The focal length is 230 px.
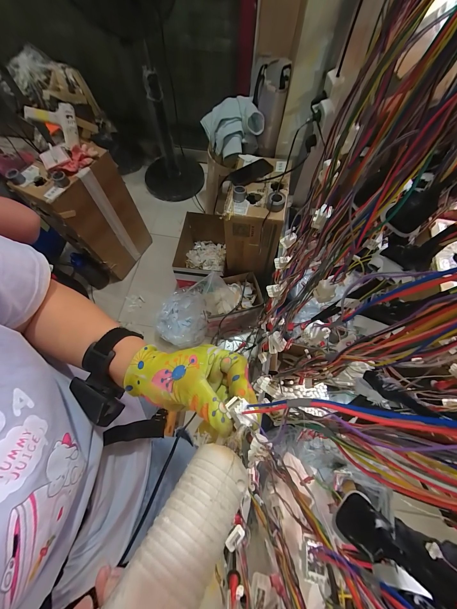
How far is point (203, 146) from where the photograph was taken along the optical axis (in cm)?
172.8

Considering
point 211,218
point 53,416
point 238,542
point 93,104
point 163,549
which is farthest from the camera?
point 93,104

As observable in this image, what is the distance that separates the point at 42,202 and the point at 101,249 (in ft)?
0.949

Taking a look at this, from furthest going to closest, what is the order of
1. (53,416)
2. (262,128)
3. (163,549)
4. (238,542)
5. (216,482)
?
1. (262,128)
2. (238,542)
3. (53,416)
4. (216,482)
5. (163,549)

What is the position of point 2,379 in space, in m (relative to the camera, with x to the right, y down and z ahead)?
(-0.182, 0.061, 0.184)

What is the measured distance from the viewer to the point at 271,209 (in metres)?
0.794

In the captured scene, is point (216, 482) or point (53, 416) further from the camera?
point (53, 416)

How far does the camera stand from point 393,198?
0.880 ft

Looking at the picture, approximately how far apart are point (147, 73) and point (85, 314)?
155.0cm

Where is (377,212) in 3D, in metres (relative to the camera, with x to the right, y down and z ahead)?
(0.186, -0.115, 0.284)

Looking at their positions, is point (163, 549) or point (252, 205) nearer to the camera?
point (163, 549)

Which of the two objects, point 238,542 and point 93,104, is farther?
point 93,104

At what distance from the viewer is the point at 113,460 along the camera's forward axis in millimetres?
305

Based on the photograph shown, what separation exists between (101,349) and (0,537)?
150mm

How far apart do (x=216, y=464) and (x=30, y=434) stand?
0.165 meters

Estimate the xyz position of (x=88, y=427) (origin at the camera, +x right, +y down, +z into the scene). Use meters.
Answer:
(-0.169, 0.148, 0.274)

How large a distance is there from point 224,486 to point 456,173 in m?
0.354

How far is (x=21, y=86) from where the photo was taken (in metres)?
1.247

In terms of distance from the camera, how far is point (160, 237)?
1.449 metres

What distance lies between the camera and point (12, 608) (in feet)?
0.504

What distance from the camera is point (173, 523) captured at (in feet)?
0.401

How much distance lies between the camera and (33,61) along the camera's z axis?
125.8 centimetres

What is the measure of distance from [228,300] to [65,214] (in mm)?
708
